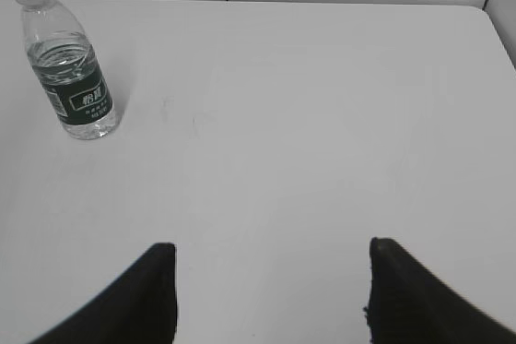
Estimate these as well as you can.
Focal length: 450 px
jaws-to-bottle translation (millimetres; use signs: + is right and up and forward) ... -184, +8, +321
